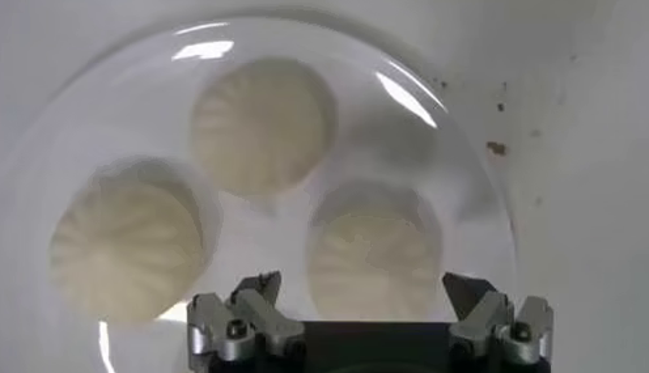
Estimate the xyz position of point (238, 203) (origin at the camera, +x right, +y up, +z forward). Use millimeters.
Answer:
(-54, -11, 276)

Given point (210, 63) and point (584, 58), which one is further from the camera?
point (584, 58)

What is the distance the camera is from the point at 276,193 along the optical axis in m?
0.270

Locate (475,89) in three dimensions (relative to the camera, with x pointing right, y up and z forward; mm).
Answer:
(108, 69, 300)

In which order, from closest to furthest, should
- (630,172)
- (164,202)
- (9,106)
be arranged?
(164,202)
(9,106)
(630,172)

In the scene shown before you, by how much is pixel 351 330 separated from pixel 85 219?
6.19 inches

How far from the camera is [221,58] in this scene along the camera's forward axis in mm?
266

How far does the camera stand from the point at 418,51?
29.9 cm

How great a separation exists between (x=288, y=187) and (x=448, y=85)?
0.134 m

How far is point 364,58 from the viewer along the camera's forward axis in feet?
0.882

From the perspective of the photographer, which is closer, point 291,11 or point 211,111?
point 211,111

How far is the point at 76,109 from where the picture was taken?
25.4cm

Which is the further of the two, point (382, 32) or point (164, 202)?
point (382, 32)

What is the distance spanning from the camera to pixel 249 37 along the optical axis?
0.264m

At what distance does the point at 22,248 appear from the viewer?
25.2 centimetres

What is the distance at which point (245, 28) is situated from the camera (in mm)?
262

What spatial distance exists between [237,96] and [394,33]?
12.0 centimetres

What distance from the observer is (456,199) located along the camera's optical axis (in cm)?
28.1

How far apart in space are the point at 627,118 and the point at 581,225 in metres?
0.089

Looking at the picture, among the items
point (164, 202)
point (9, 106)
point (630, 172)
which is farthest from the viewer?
point (630, 172)

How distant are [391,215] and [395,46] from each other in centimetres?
11.9

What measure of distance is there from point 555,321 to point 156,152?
0.291 metres

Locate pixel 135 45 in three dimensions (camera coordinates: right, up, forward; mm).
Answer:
(-125, 93, 286)
